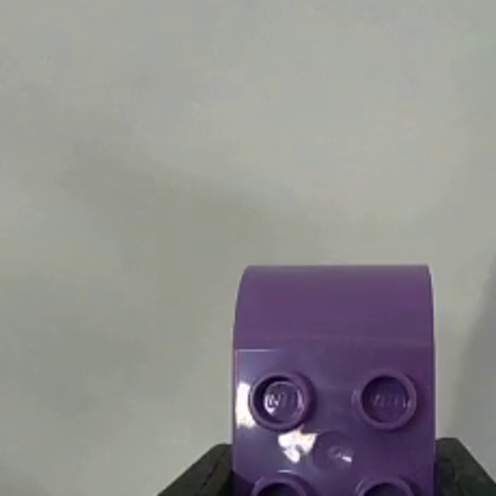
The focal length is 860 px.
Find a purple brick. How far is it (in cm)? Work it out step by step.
Pixel: (333, 438)
Edge pixels: (233, 446), (434, 446)
Apparent size = 434 − 233 = 201 px
Actual size ≈ 3.0 cm
Distance = focal length × actual size ÷ apparent size = 860 × 3.0 ÷ 201 = 12.8 cm
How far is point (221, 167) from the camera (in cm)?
34.7
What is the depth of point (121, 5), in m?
0.393
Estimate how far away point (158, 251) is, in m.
0.370
